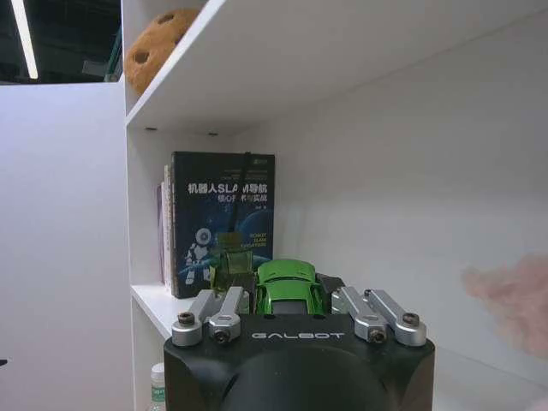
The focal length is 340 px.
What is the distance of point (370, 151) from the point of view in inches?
17.61

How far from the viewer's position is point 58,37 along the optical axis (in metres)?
3.323

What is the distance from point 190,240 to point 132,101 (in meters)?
0.325

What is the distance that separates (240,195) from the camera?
0.562 metres

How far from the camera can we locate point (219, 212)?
0.617 metres

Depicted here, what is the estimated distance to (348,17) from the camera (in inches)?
11.50

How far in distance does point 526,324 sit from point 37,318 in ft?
4.607

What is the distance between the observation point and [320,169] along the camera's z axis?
537mm

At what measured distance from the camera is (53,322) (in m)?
1.202

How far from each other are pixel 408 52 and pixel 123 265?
1.170m

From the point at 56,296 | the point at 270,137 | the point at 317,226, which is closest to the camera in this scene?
the point at 317,226

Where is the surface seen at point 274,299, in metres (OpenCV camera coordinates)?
(0.002, 0.048, 0.178)

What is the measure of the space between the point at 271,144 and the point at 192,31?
341 mm

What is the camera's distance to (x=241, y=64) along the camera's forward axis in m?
0.394

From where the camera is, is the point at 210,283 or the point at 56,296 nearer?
the point at 210,283

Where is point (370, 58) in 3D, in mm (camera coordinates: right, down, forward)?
(113, -169, 376)

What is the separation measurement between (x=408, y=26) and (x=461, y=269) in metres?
0.246

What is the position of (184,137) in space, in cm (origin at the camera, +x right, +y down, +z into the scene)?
(-19.2, -15.9, 75.3)

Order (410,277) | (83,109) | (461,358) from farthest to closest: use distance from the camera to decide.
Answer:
1. (83,109)
2. (410,277)
3. (461,358)

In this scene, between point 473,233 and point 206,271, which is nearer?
point 473,233

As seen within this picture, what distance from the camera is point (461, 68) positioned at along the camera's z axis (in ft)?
1.117

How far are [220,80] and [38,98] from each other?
93.3cm

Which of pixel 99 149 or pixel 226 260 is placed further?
pixel 99 149
